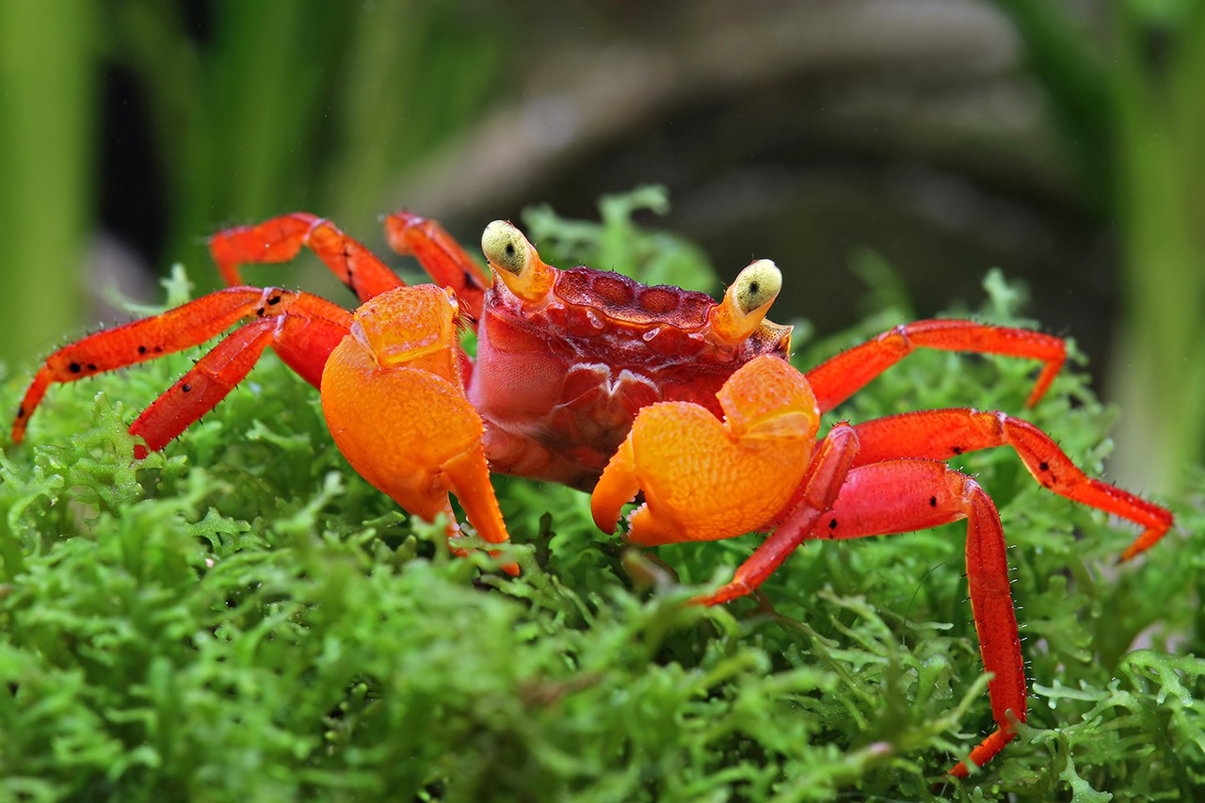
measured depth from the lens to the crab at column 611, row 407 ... 3.3 inches
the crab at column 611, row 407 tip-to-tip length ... 2.4 inches
